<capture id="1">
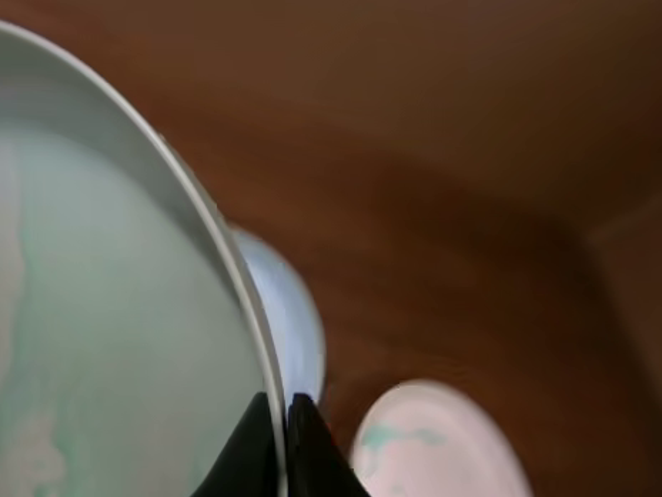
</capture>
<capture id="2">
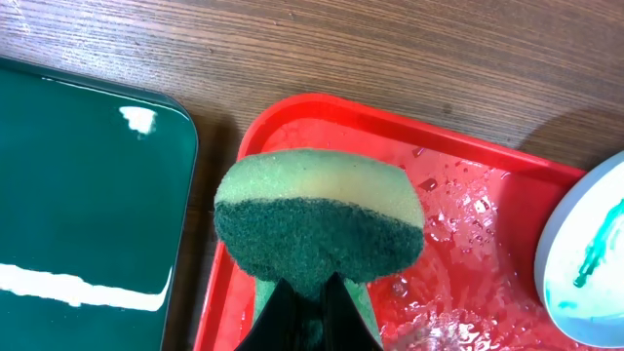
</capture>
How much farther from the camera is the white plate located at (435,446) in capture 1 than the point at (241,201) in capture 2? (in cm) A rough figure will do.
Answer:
34 cm
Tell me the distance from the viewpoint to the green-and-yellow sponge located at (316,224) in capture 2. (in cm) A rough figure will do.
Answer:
8 cm
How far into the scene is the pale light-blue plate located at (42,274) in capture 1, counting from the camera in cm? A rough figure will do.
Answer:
12 cm
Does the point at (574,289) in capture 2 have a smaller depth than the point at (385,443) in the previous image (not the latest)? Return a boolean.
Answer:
true
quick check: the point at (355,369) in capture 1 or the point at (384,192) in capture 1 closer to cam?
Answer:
the point at (355,369) in capture 1
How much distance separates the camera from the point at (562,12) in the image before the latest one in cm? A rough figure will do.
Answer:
51 cm
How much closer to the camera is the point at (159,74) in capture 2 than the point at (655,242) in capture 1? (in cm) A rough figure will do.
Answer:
58 cm
